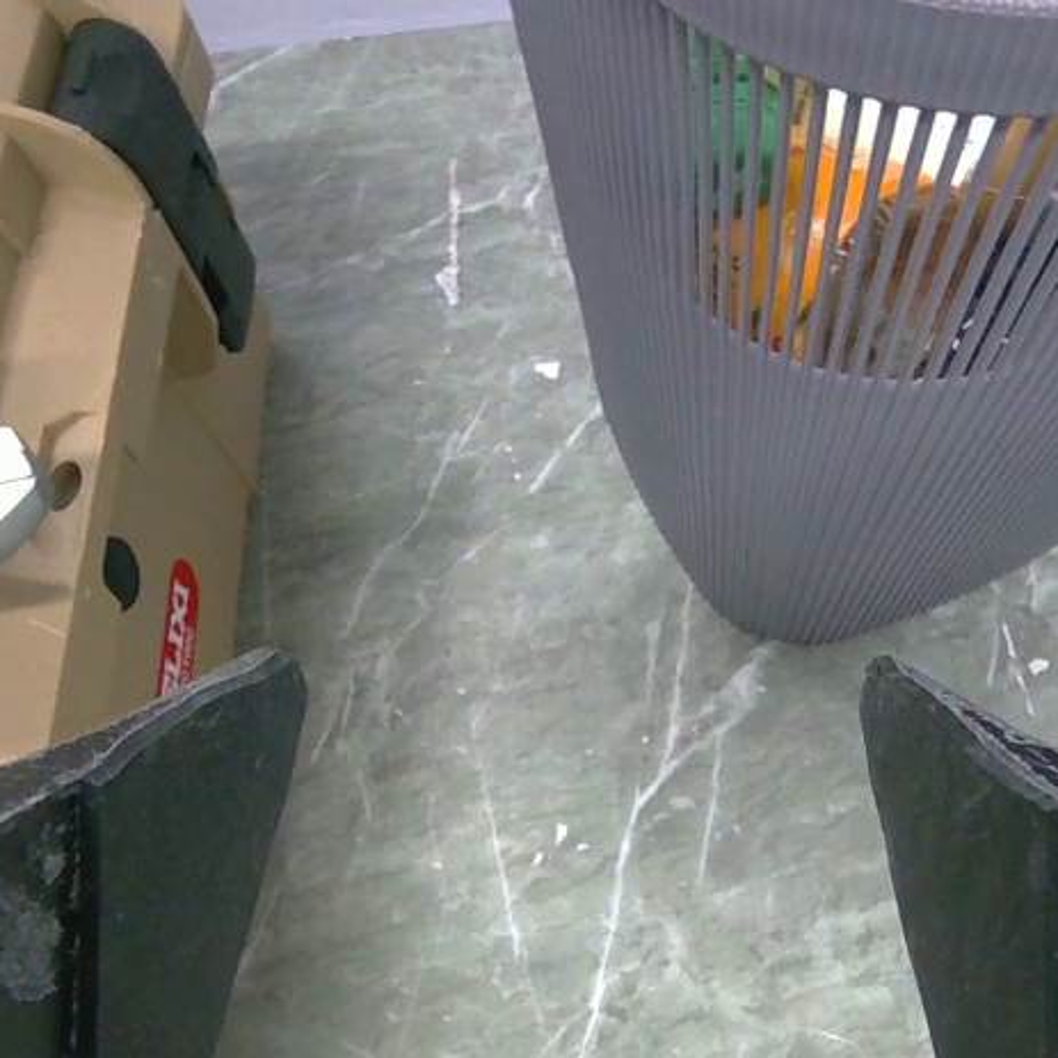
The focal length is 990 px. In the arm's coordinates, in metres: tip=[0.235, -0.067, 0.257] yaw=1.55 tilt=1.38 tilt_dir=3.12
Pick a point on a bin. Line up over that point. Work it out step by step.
Bin: at (954, 222)
Going straight down, the gripper lands at: (611, 917)
Gap right in the image ≈ 0.071 m
Gap up in the image ≈ 0.092 m
Image right, in the arm's axes = (cos(yaw), sin(yaw)) = (cos(1.55), sin(1.55)) = (0.021, 1.000)
Image up, in the arm's axes = (-sin(yaw), cos(yaw)) = (-1.000, 0.021)
Move = gap right × image right + gap up × image up = 0.071 × (0.021, 1.000) + 0.092 × (-1.000, 0.021) = (-0.091, 0.073) m
Target = tip + move = (0.235, -0.067) + (-0.091, 0.073) = (0.144, 0.006) m
Distance to move = √((-0.091)² + 0.073²) = 0.117 m
Already lined up (within 0.02 m)? 0.117 ≥ 0.02, so no
